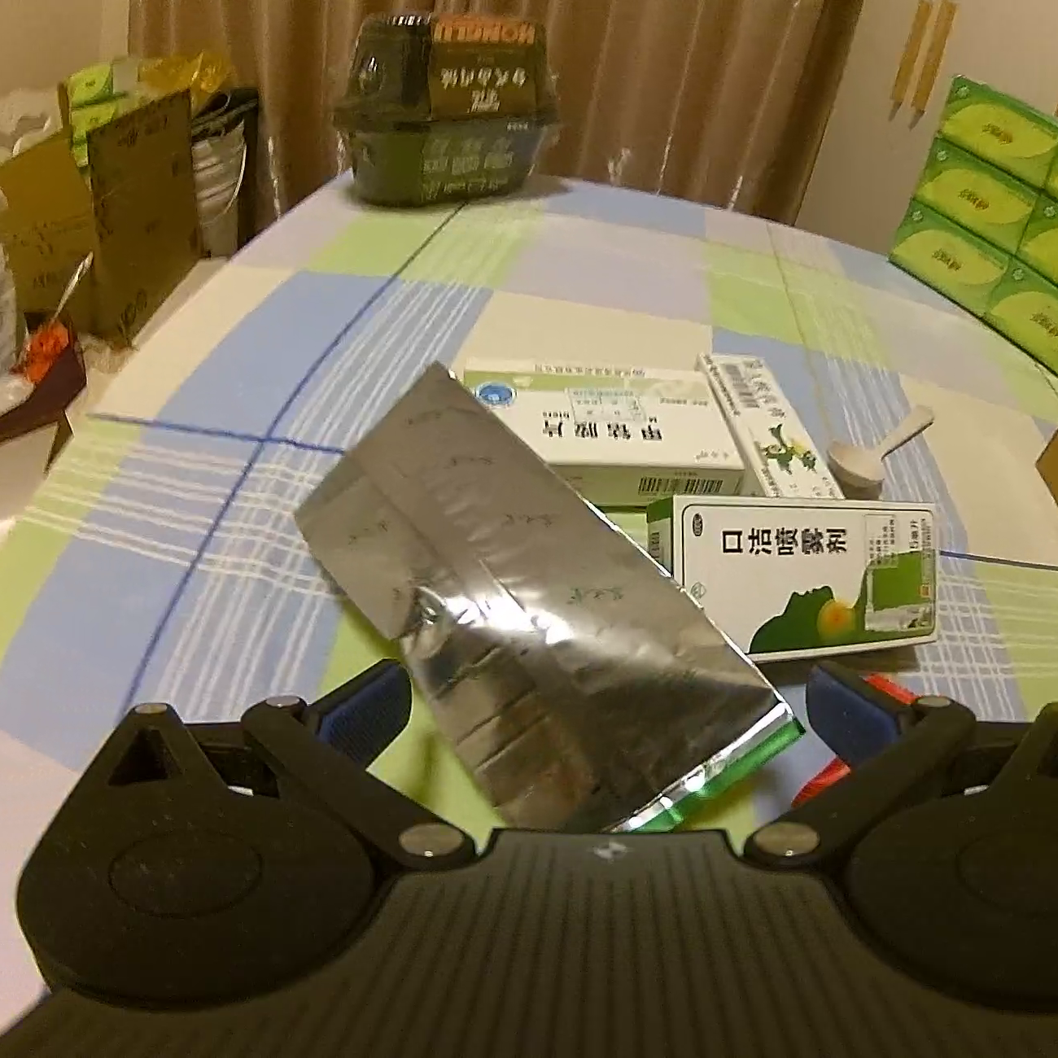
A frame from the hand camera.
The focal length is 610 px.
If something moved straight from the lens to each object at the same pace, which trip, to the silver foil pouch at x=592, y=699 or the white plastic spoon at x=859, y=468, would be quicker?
the silver foil pouch
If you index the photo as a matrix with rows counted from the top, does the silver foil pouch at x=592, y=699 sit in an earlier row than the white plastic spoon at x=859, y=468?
no
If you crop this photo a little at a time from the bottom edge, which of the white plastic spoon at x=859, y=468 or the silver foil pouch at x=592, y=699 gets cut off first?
the silver foil pouch
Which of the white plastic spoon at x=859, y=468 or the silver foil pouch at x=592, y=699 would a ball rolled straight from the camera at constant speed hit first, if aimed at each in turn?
the silver foil pouch
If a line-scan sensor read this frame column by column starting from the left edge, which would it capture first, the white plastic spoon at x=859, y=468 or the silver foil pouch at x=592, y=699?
the silver foil pouch
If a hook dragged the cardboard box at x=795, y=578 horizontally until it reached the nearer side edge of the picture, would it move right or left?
right
